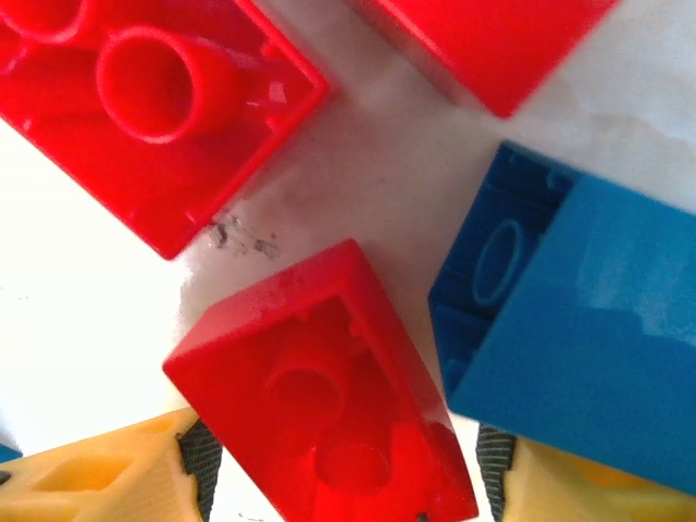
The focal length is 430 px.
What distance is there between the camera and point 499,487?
0.082 metres

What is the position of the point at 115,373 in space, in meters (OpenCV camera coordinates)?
(-0.052, 0.024, 0.096)

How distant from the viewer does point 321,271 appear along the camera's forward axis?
0.066 meters

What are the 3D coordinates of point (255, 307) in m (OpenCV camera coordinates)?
(-0.014, 0.006, 0.066)

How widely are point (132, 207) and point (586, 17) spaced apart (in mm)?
54

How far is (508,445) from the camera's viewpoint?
7.7 centimetres

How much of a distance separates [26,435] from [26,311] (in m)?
0.037

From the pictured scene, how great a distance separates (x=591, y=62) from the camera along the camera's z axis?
0.210 feet

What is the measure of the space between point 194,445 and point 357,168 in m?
0.058

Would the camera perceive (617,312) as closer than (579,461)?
Yes

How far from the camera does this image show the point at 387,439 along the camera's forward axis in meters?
0.065

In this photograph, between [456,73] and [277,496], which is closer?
[456,73]

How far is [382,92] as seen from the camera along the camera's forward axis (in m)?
0.068

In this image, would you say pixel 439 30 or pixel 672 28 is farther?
pixel 672 28

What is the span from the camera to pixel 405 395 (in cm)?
6.2

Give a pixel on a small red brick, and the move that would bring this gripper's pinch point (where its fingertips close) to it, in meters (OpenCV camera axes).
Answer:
(326,402), offset (-0.004, -0.015, -0.029)

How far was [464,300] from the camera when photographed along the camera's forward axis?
67 millimetres

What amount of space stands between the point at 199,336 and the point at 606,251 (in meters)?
0.056
